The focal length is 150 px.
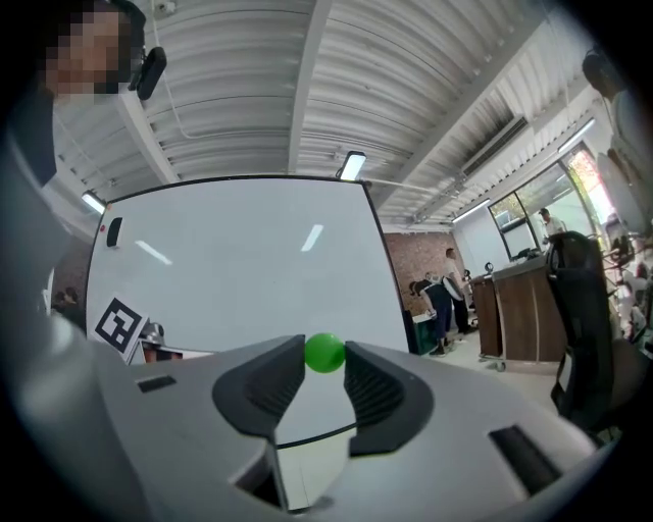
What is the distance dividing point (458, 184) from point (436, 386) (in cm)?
379.8

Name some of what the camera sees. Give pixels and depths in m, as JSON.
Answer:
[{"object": "small green ball magnet", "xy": [327, 353], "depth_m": 0.096}, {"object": "whiteboard", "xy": [234, 264], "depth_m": 0.405}]

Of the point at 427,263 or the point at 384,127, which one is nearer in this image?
the point at 384,127

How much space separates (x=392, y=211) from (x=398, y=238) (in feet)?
2.293

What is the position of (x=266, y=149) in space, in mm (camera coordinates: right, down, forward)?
(-677, -1275, 1497)

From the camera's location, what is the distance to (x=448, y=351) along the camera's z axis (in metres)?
1.903

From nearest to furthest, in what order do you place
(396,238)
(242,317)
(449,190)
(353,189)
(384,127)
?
(242,317) < (353,189) < (384,127) < (449,190) < (396,238)

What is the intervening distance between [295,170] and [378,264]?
1.680 metres

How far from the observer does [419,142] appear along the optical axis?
164.8cm

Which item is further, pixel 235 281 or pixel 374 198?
pixel 374 198

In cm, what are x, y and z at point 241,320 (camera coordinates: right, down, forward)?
(-22.3, 16.2, 36.4)

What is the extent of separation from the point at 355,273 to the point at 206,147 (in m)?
2.027

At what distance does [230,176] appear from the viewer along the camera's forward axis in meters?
0.491

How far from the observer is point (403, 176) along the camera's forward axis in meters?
2.146

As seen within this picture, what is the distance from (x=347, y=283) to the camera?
484mm

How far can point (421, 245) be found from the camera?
150.89 inches

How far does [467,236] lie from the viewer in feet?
12.151

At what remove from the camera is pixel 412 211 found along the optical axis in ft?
11.756
